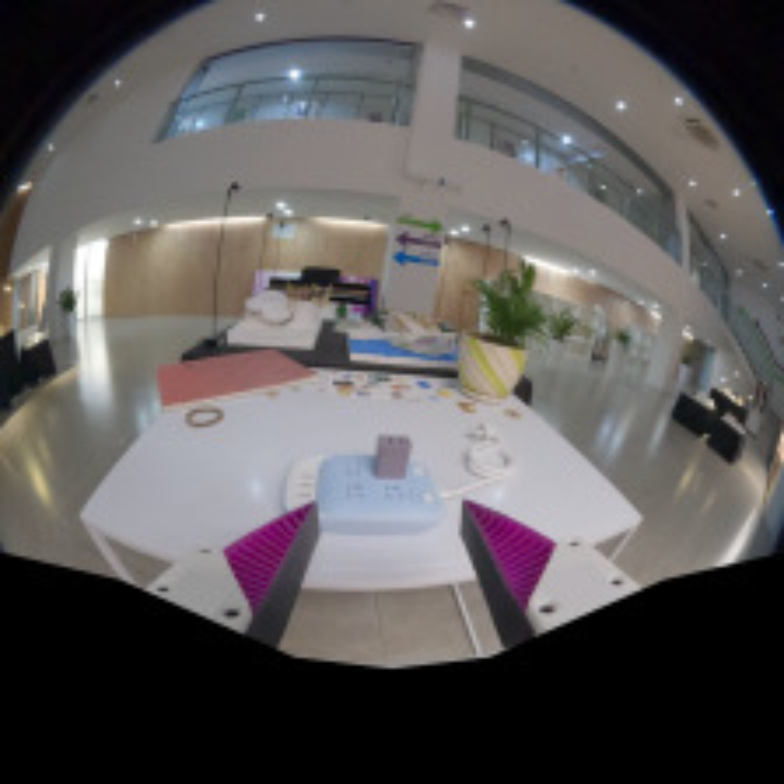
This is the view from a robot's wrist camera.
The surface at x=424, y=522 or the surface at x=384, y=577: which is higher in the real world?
the surface at x=424, y=522
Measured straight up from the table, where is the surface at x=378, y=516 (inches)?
1.3 inches
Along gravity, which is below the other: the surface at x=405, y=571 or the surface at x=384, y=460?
the surface at x=405, y=571
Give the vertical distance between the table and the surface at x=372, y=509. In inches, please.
1.4 inches
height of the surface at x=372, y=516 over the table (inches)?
1.3 inches
